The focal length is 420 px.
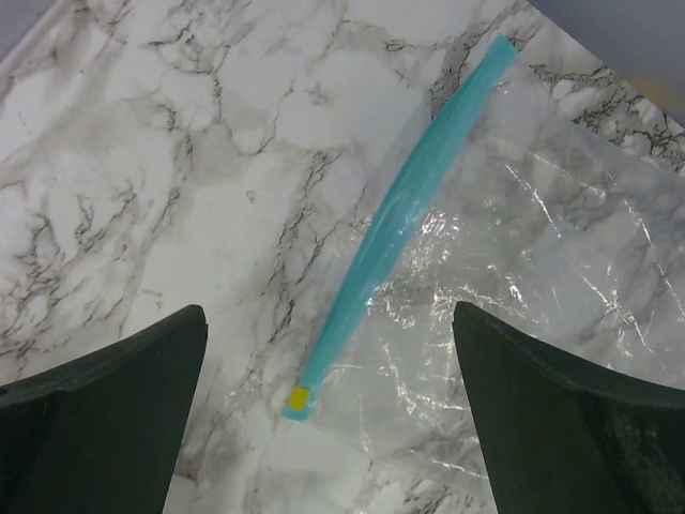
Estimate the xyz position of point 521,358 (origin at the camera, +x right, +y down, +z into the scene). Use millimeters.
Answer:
(40, 22, 94)

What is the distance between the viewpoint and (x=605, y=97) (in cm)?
28.6

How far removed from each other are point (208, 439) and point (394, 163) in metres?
0.212

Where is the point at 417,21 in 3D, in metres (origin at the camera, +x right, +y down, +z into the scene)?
(0.049, -0.159, 0.280)

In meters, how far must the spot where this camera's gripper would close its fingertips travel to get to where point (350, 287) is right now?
0.097

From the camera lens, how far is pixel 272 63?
27.4 centimetres

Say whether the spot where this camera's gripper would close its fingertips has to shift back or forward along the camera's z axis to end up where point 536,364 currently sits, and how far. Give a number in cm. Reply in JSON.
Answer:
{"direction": "back", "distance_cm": 5.9}

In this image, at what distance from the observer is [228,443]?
0.859 ft

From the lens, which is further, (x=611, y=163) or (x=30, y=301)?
(x=611, y=163)

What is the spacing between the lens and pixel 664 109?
288 millimetres

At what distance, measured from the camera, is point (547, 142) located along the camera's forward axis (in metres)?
0.282

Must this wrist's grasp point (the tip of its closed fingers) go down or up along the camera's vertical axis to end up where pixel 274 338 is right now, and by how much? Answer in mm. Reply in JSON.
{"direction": "down", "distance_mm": 31}

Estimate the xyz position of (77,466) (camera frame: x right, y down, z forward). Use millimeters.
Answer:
(-50, 39, 78)

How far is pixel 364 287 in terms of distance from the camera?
24.1 centimetres

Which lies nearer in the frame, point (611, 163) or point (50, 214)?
point (50, 214)

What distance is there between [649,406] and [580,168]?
267 mm

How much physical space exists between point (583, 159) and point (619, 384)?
0.251 m

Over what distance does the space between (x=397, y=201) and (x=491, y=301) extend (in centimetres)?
9.6

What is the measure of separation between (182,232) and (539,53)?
0.878 ft

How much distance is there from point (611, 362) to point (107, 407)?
30.0 centimetres

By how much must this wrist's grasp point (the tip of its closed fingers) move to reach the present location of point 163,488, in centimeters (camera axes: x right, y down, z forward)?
(-4.4, 4.3, -3.5)

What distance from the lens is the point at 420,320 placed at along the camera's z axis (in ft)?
0.893

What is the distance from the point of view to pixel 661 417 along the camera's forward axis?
53 millimetres

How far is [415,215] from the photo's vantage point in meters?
0.237
